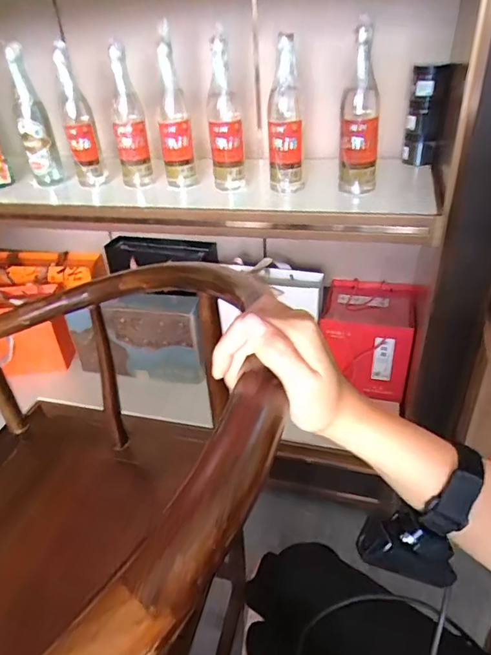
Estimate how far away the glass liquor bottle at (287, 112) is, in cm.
85.5
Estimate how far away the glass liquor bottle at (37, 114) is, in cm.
98.1
